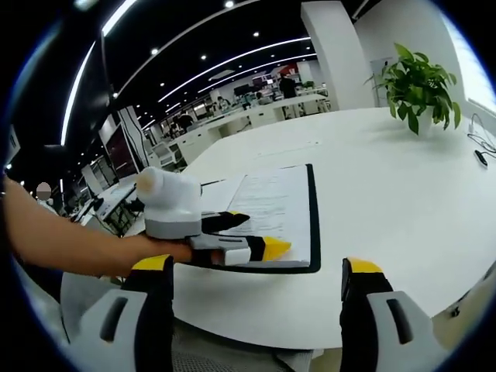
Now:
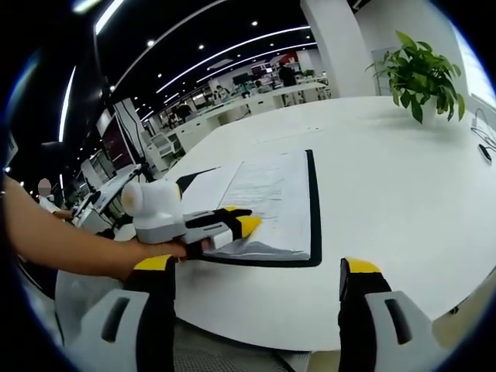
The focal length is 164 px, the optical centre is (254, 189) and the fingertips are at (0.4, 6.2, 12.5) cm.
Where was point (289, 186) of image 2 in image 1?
[290, 198]
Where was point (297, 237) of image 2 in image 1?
[297, 246]
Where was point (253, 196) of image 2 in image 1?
[257, 207]
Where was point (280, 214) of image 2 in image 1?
[282, 224]
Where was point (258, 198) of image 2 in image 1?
[261, 209]
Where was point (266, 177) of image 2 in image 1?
[268, 190]
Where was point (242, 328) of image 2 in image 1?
[244, 328]
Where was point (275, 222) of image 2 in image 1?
[279, 231]
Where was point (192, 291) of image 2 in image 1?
[195, 295]
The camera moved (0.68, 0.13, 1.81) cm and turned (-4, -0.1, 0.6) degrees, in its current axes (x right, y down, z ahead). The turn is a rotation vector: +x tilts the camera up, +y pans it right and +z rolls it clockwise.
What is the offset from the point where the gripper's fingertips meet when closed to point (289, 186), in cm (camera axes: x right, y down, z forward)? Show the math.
Same point in image 1: (290, 198)
Lens distortion: small
With the camera's turn undone = (290, 198) rotated by (4, 0.1, -0.6) degrees = (290, 186)
Disparity in x = 290 - 289 = 1 px, too small to triangulate
Estimated depth: about 31.1 cm
Right of the camera = (x - centre x) * depth / focal length = (289 - 254) * 31.1 / 164 = 6.6 cm
Down from the camera = (y - centre y) * depth / focal length = (186 - 189) * 31.1 / 164 = -0.6 cm
From the fingertips = (right, down, depth) - fingertips = (6.6, -0.6, 31.1) - (0.4, 6.2, 12.5) = (6.2, -6.8, 18.6) cm
Would closing now pinch that exact spot? no
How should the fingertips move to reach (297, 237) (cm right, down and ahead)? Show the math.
Same point in image 1: (297, 246)
Lens distortion: small
With the camera's turn undone = (297, 246) rotated by (4, 0.1, -0.6) degrees = (297, 233)
Disparity in y = 233 - 237 = -4 px, too small to triangulate
Estimated depth: about 21.3 cm
Right of the camera: about 5.9 cm
Down from the camera: about 6.6 cm
From the fingertips = (right, down, depth) - fingertips = (5.9, 6.6, 21.3) - (0.4, 6.2, 12.5) = (5.5, 0.4, 8.8) cm
Would closing now pinch that exact spot? no
